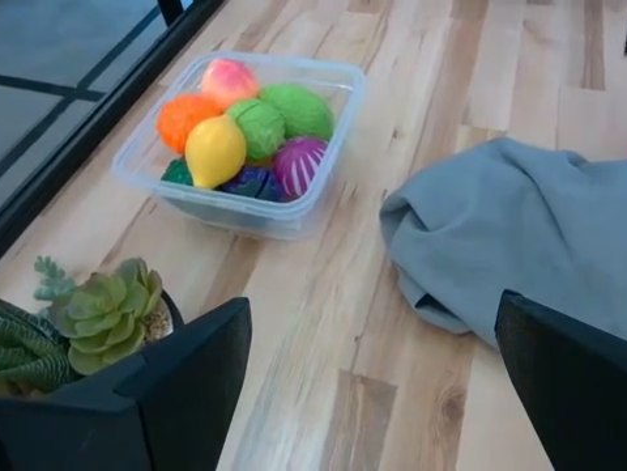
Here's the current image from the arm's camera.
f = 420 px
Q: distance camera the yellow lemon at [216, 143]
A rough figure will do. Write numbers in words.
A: Three hundred four millimetres
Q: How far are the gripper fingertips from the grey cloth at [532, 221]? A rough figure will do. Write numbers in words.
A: Two hundred nineteen millimetres
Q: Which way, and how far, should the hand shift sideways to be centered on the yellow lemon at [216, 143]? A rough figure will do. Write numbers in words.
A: Left by ninety-four millimetres
